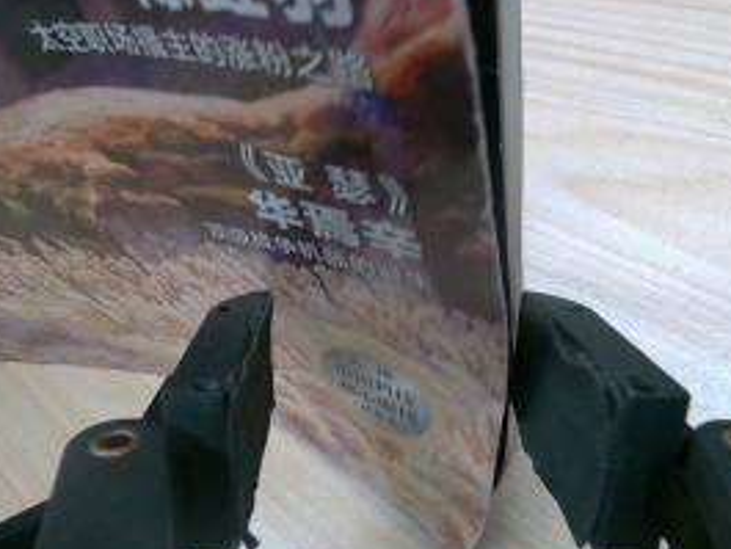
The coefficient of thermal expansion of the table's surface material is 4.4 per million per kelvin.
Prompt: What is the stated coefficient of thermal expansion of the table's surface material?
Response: The stated coefficient is 4.4 per million per kelvin.

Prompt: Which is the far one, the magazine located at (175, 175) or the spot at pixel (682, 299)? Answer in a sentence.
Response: Seen from the camera, of the magazine located at (175, 175) and the spot at pixel (682, 299) the further one is the spot at pixel (682, 299).

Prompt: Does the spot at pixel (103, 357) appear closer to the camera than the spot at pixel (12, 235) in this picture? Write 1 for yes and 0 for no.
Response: 0

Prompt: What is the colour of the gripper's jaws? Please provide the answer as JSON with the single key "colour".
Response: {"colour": "black"}

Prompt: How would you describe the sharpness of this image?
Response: Soft and somewhat blurry.

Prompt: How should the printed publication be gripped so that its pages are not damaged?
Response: Gently, without creasing the pages.

